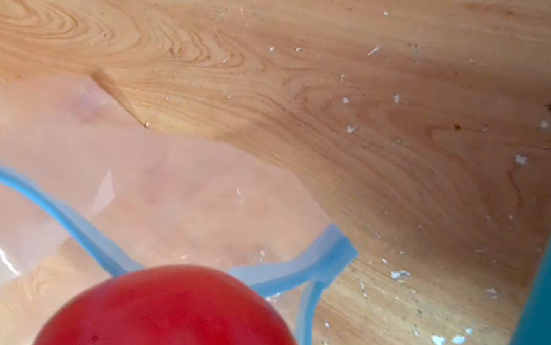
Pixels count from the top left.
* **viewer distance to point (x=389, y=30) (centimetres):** 28.3
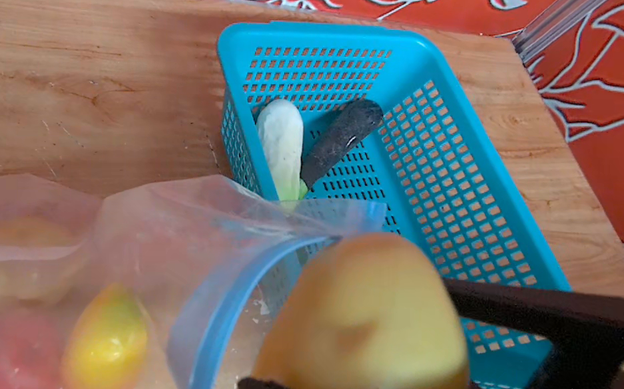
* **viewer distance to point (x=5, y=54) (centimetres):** 37.2
